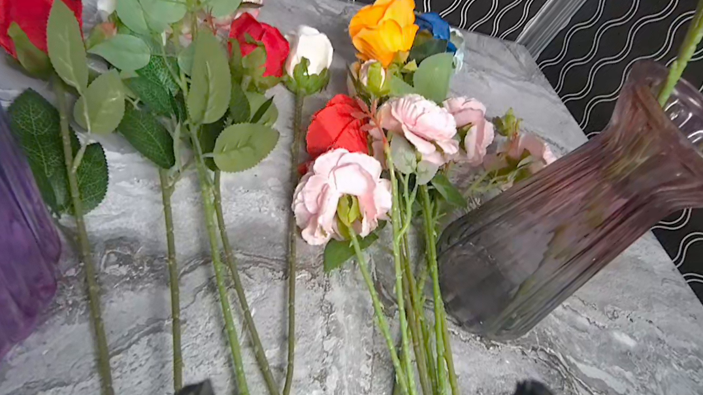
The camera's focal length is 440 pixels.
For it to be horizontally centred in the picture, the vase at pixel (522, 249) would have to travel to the left.
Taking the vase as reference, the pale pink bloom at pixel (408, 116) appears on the left side in the photo.
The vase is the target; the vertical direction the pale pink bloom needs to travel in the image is down.
